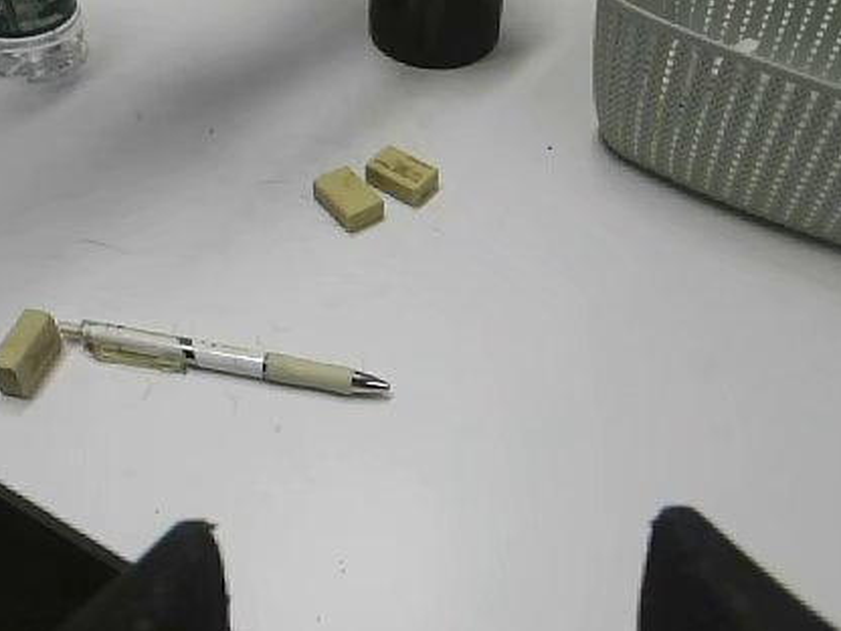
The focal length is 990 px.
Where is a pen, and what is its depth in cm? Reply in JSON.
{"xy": [114, 344], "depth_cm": 42.9}
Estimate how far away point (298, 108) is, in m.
0.542
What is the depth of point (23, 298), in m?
0.448
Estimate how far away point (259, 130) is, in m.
0.528
